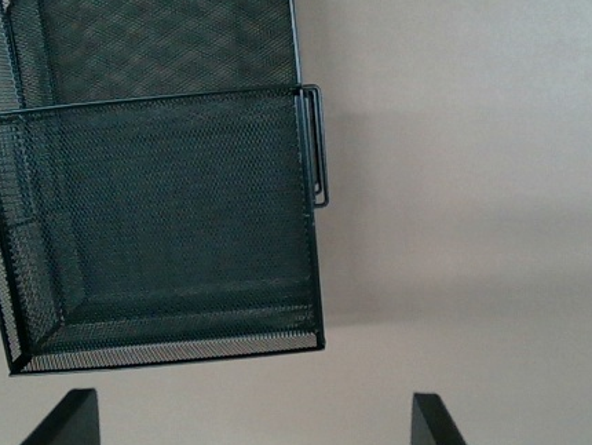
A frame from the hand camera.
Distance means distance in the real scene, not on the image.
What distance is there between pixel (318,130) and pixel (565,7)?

29.0cm

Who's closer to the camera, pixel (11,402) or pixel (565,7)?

pixel (565,7)

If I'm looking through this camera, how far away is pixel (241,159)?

51.3cm

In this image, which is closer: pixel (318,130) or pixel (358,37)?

pixel (318,130)

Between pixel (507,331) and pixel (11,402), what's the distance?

54.3cm

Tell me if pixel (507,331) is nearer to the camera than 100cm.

yep

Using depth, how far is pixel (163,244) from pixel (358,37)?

27.7cm

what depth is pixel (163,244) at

53.2cm

